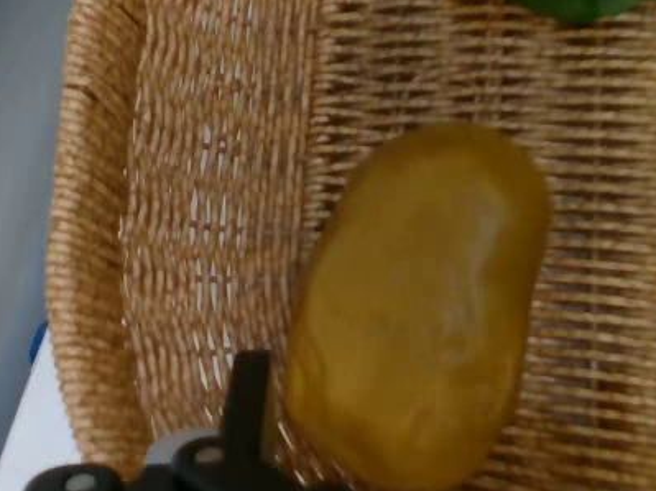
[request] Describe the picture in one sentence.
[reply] A smooth, yellow-brown, potato-like object lies in a woven wicker basket, with part of a dark gripper at the lower left and a bit of something green at the top.
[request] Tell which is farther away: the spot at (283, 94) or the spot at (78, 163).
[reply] The spot at (283, 94)
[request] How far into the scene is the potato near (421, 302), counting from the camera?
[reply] 23.0cm
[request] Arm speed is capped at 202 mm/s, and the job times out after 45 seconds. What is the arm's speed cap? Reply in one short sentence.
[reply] The arm's speed is capped at 202 mm/s.
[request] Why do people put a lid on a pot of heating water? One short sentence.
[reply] A lid traps heat so the water boils sooner.
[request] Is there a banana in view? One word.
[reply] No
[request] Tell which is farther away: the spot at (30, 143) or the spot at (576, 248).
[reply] The spot at (30, 143)
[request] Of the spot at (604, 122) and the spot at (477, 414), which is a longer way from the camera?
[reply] The spot at (604, 122)
